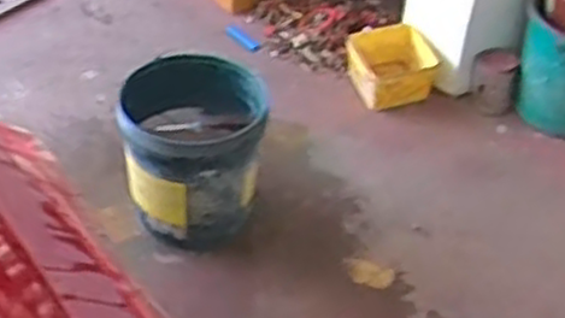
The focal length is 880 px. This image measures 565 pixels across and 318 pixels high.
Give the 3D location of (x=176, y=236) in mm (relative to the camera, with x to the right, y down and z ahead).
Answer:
(-230, 169, 1902)

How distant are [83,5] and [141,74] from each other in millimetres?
1009

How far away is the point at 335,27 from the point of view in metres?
2.678

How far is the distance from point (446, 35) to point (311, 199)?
736 millimetres

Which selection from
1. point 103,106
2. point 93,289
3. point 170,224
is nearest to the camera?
point 93,289

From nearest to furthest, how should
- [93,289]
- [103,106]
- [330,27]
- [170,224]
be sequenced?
[93,289]
[170,224]
[103,106]
[330,27]

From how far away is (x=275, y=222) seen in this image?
2015 millimetres

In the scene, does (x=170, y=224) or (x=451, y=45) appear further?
(x=451, y=45)

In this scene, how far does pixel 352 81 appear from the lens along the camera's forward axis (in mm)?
2534

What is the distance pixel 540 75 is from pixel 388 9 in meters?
0.734

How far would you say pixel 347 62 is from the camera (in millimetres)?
2563

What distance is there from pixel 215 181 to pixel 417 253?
504 mm

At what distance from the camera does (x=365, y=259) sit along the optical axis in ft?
6.390

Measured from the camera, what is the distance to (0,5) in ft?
9.099

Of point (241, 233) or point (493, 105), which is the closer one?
point (241, 233)

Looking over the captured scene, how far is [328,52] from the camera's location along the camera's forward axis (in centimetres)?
258.7

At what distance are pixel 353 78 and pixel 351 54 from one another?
7.2 centimetres

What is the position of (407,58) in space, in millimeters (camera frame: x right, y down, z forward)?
(365, -294, 2589)

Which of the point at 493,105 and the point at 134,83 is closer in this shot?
the point at 134,83

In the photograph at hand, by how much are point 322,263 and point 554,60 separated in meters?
0.842

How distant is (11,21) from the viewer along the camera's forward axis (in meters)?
2.725

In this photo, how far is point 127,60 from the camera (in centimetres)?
266.5

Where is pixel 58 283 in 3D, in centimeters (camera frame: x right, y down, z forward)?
(-20.7, 11.5, 80.3)
